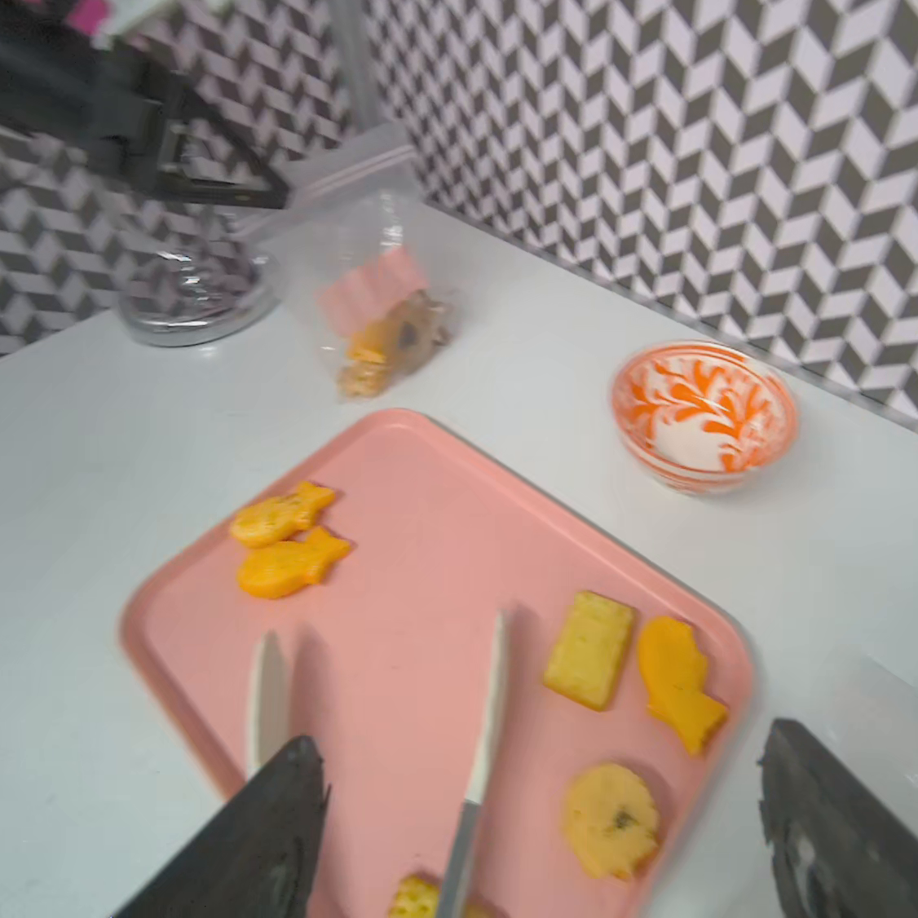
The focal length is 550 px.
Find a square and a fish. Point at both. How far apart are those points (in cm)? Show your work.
Square: at (589, 650), depth ≈ 29.6 cm
Fish: at (677, 693), depth ≈ 27.9 cm
Offset across the image ≈ 4.4 cm
Depth offset = 29.6 − 27.9 = 1.7 cm
Distance = √(offset across the image² + depth offset²) = √(4.4² + 1.7²) = 4.7 cm
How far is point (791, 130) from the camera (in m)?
0.373
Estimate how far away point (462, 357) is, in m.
0.489
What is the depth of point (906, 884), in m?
0.062
